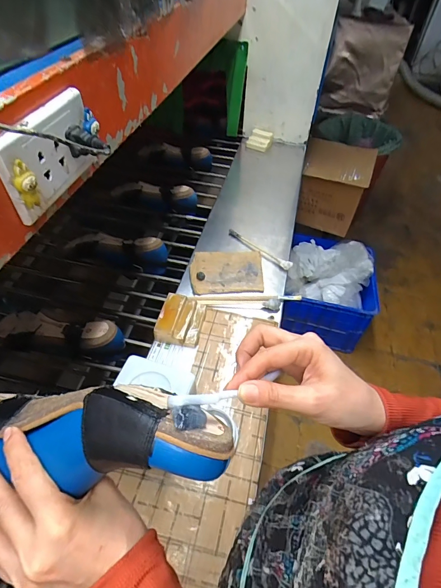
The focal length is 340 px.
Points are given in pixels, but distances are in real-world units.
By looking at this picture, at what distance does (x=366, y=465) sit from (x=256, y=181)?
3.466 ft

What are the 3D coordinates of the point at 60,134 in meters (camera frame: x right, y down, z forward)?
(-0.140, -0.140, 0.296)

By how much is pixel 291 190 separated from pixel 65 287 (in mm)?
801

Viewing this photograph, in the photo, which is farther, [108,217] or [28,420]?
[108,217]

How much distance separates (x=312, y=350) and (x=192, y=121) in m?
1.308

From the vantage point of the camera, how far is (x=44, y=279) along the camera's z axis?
82.0 cm

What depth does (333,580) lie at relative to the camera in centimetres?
16.7

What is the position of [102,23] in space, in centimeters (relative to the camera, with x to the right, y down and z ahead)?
(-11.4, -26.3, 32.6)

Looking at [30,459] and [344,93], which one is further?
[344,93]

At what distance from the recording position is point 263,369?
10.45 inches

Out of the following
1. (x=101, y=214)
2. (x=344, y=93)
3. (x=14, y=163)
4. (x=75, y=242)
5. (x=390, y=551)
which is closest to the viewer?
(x=390, y=551)

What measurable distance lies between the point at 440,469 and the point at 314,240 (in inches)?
60.61

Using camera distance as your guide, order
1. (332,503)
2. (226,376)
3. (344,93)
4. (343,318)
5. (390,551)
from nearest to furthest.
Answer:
(390,551) → (332,503) → (226,376) → (343,318) → (344,93)

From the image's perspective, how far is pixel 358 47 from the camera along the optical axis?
182.5 cm

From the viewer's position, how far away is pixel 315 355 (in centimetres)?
26.5

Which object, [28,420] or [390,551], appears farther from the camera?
[28,420]

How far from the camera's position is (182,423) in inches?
8.13

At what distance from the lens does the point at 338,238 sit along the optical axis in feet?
5.241

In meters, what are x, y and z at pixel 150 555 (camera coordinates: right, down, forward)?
(-0.050, 0.188, 0.247)

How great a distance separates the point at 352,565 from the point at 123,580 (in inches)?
6.27

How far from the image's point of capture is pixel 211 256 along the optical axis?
2.737 feet

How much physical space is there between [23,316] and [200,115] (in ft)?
3.469

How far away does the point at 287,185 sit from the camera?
119.2 centimetres
